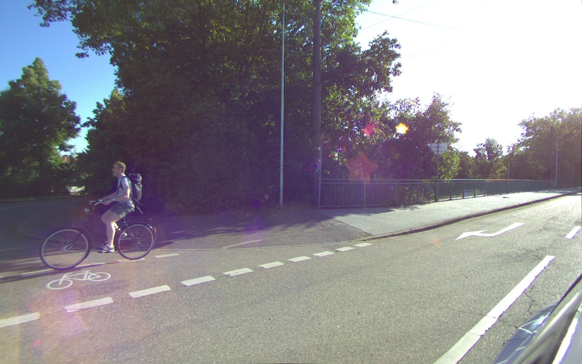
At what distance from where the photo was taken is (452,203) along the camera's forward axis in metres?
16.2

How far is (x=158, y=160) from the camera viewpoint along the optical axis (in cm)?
1221

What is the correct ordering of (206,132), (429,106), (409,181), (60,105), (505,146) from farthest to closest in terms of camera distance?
(505,146) > (60,105) > (429,106) > (409,181) > (206,132)

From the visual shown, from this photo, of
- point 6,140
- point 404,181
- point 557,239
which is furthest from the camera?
point 6,140

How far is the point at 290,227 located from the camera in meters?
9.27

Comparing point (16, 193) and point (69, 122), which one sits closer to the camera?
point (16, 193)

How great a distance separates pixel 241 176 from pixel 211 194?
53.2 inches

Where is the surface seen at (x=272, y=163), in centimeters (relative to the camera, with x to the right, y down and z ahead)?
(-67, -67, 1433)

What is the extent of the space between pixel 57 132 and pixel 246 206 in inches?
1044

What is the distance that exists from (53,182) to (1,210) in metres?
16.0

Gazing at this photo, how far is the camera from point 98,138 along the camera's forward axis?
51.4ft

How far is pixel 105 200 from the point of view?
5.87 meters

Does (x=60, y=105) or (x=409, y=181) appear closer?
(x=409, y=181)

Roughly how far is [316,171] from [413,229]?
20.5 feet

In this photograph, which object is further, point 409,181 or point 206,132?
point 409,181

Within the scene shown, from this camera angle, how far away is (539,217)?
11.8 metres

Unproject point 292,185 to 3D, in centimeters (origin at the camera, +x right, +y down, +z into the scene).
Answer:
(28, 33, 1565)

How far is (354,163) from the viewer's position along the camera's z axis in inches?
847

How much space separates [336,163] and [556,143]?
6265cm

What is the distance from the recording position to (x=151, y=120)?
1270cm

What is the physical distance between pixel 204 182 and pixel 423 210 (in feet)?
30.1

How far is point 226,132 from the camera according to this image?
12.8 m

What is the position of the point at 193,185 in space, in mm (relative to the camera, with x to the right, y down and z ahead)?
(-3730, 250, 11962)
